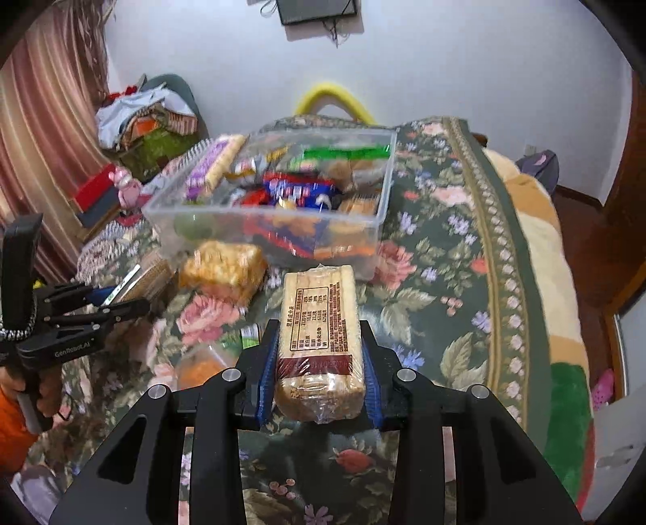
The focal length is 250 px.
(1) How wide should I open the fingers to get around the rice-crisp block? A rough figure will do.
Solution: 5 centimetres
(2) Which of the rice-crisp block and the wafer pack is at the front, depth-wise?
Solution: the wafer pack
